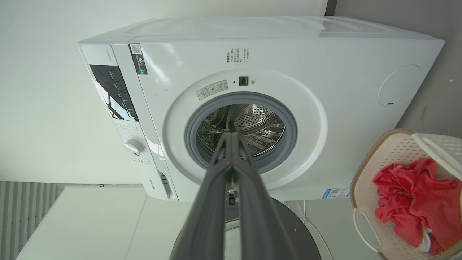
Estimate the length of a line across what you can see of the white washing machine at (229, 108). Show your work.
True size ~ 81.1 cm
Endpoints: (107, 109), (406, 108)
Apparent size = sqrt((406 - 107)**2 + (109 - 108)**2) = 299 px
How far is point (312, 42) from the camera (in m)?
0.365
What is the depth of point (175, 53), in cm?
37.4
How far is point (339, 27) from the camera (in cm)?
45.9
